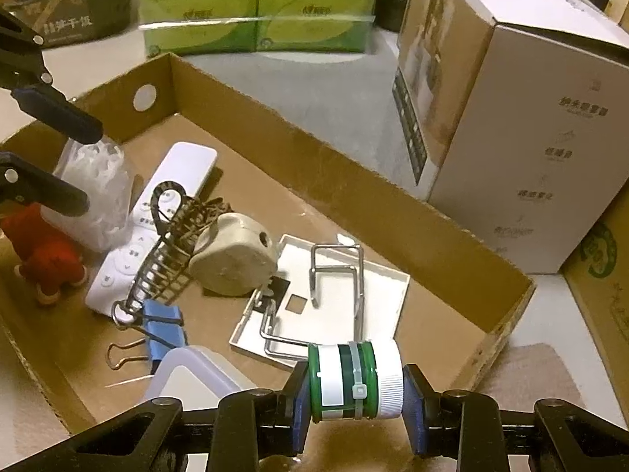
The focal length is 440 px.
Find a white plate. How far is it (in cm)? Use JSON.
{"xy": [329, 298], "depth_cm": 26.8}
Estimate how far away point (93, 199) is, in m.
0.229
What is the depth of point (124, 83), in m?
0.289
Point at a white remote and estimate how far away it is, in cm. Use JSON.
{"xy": [184, 170], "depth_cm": 28.7}
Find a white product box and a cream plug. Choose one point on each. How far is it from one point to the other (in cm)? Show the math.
White product box: at (533, 147), depth ~ 21.1 cm
Cream plug: at (233, 260), depth ~ 23.2 cm
Offset in the image plane ~ 17.1 cm
Depth offset = 23.2 - 21.1 = 2.1 cm
Distance = sqrt(offset in the image plane**2 + depth offset**2) = sqrt(17.1**2 + 2.1**2) = 17.2 cm
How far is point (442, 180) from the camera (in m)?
0.229
